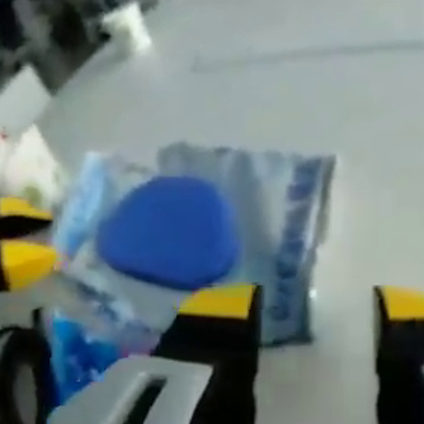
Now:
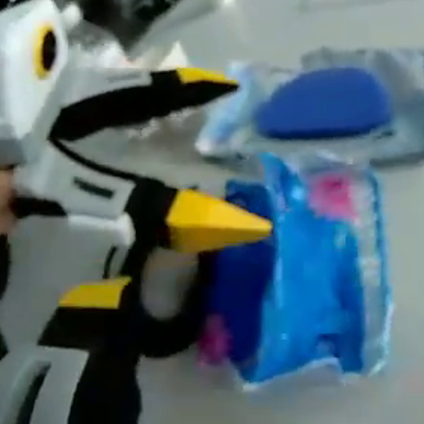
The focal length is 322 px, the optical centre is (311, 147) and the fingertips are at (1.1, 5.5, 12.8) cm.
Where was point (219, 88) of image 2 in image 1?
[33, 222]
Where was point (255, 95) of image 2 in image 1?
[107, 199]
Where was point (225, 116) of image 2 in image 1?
[75, 225]
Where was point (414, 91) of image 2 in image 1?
[265, 234]
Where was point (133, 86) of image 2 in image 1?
out of view
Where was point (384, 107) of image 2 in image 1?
[222, 255]
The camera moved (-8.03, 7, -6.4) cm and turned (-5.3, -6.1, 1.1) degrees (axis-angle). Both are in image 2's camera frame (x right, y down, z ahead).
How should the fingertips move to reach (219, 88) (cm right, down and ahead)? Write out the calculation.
In image 1: (33, 222)
Lens distortion: too large to triangulate
Estimated depth ≈ 21.9 cm
Right of the camera ≈ -6.5 cm
Down from the camera ≈ -4.2 cm
Offset = (right, down, depth) - fingertips = (-6.5, -4.2, 21.9) - (1.1, 5.5, 12.8) = (-7.6, -9.7, 9.1) cm
Is that point where the fingertips would close? no
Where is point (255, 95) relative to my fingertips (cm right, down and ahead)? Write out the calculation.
In image 1: (107, 199)
Lens distortion: too large to triangulate
Estimated depth ≈ 29.1 cm
Right of the camera = (x - centre x) · depth / focal length = (255 - 311) · 29.1 / 322 = -5.1 cm
Down from the camera = (y - centre y) · depth / focal length = (95 - 147) · 29.1 / 322 = -4.7 cm
Offset = (right, down, depth) - fingertips = (-5.1, -4.7, 29.1) - (1.1, 5.5, 12.8) = (-6.2, -10.2, 16.3) cm
Is that point where the fingertips would close? no
